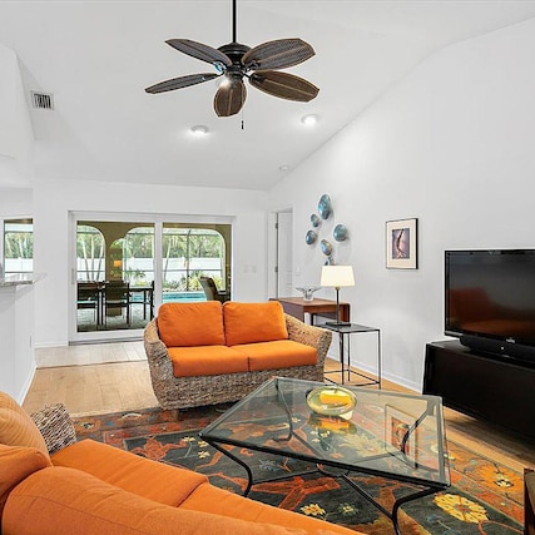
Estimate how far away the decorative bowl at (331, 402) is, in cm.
250.4
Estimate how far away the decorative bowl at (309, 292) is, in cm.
535.9
